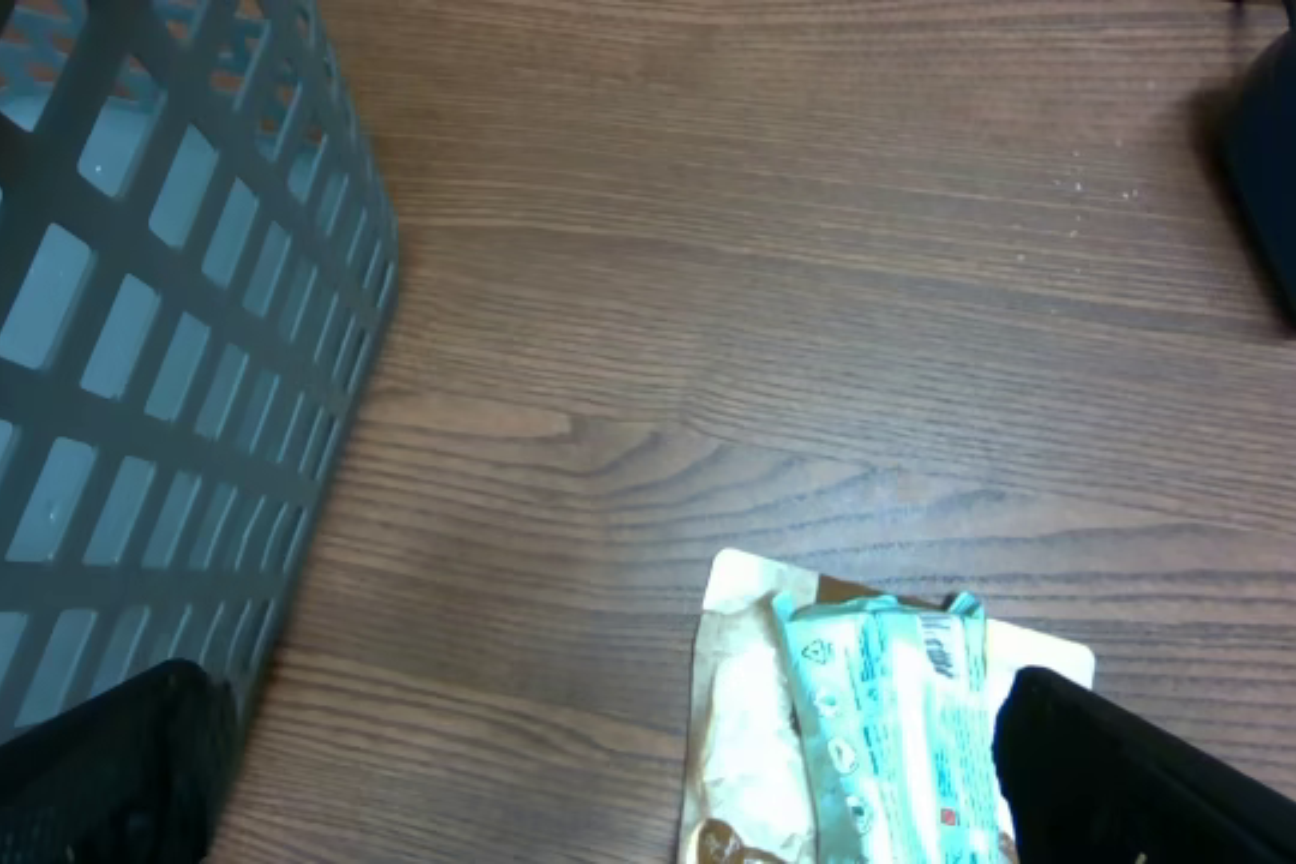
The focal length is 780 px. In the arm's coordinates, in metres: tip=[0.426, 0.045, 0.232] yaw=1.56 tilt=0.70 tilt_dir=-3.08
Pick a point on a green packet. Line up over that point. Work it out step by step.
Green packet: pixel (886, 658)
Where the gripper would land: (624, 652)
Offset right in the picture ≈ 0.097 m
Offset up in the picture ≈ 0.000 m
Picture right, in the arm's axes = (cos(yaw), sin(yaw)) = (cos(1.56), sin(1.56)) = (0.011, 1.000)
Picture up, in the arm's axes = (-sin(yaw), cos(yaw)) = (-1.000, 0.011)
Move = offset right × picture right + offset up × picture up = 0.097 × (0.011, 1.000) + 0.000 × (-1.000, 0.011) = (0.001, 0.097) m
Target = tip + move = (0.426, 0.045) + (0.001, 0.097) = (0.427, 0.142) m
Length of the move = √(0.001² + 0.097²) = 0.097 m
Lined up already (within 0.02 m)? 0.097 ≥ 0.02, so no
